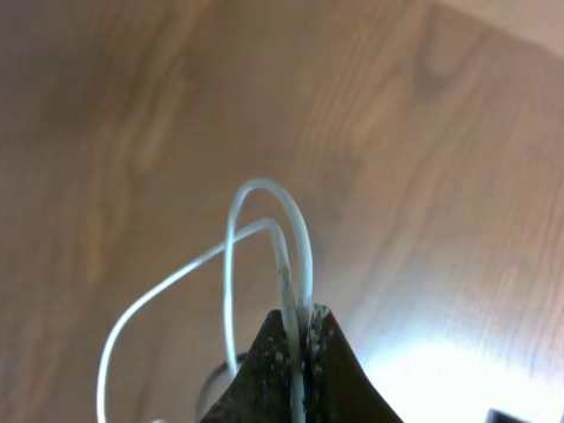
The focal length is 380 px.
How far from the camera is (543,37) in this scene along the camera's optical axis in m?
0.378

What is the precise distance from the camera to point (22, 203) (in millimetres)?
350

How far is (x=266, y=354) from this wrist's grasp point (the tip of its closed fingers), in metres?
0.025

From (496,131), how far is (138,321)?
38.4 cm

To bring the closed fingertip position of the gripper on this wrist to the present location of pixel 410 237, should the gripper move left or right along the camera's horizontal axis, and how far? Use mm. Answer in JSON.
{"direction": "right", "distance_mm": 120}

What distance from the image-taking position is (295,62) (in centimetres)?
36.8

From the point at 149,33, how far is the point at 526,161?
0.387m

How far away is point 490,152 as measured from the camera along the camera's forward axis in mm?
366

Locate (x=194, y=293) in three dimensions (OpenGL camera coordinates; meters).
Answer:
(-0.079, -0.074, -0.347)

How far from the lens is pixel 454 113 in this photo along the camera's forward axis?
1.208ft

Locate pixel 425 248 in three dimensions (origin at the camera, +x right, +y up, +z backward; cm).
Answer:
(13.6, -3.5, -35.7)

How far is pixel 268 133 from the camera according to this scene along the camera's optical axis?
36.1cm

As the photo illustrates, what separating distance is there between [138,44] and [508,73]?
14.37 inches

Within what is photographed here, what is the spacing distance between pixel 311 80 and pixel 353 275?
0.623 feet

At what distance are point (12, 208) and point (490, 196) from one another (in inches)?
17.61

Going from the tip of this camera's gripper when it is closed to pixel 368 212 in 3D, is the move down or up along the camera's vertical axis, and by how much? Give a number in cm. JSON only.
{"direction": "up", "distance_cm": 3.4}

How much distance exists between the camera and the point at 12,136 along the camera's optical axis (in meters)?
0.355

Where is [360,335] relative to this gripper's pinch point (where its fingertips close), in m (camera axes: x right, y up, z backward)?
(0.070, -0.079, -0.253)

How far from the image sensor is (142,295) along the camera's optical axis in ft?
1.135

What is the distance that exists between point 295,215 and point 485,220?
0.184 m

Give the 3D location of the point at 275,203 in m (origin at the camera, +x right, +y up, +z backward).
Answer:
(-0.006, 0.007, -0.356)

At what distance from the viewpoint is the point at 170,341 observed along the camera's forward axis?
0.343 m
